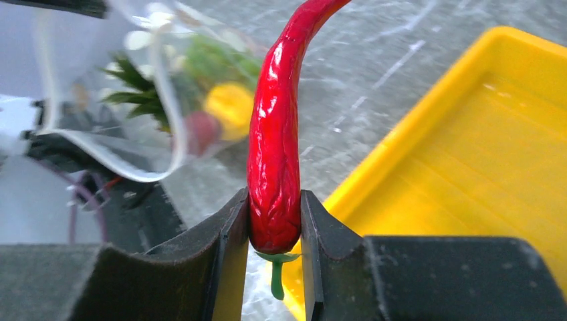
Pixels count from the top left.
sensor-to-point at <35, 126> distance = 0.368 meters
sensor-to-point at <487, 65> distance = 0.337 meters
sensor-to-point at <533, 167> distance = 0.305 meters
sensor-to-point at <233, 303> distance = 0.091 meters
